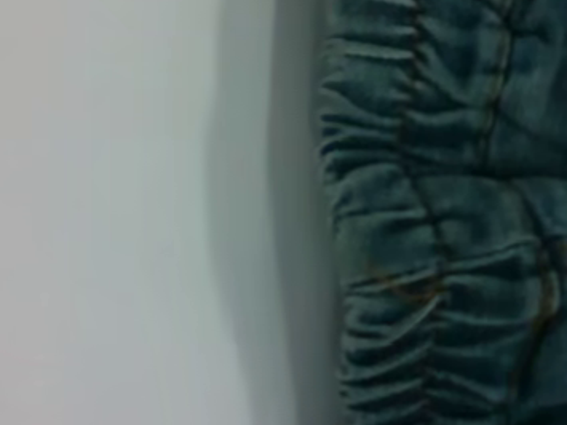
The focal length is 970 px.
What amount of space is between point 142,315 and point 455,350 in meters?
0.06

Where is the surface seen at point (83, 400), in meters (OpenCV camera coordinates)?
(-0.034, 0.032, 0.167)

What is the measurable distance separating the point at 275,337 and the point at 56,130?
0.06 metres

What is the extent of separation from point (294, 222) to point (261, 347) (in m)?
0.03

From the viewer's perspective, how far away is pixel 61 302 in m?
0.17

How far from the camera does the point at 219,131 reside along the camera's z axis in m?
0.19

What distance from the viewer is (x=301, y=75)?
196mm

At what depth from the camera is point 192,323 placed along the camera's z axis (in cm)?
17.8

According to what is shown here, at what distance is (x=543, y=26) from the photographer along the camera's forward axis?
0.21m

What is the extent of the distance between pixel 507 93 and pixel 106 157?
8.6cm

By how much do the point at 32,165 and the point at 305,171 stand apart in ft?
0.18

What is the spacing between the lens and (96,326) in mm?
170

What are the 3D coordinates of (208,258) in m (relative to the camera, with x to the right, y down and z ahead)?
(-0.014, 0.008, 0.182)

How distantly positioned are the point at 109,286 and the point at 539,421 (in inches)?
3.71

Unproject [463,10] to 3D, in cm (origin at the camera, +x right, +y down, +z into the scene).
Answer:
(3.7, -4.2, 20.1)

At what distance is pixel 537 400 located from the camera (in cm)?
19.8

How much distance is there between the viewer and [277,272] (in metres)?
0.19

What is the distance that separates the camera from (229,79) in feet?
0.62
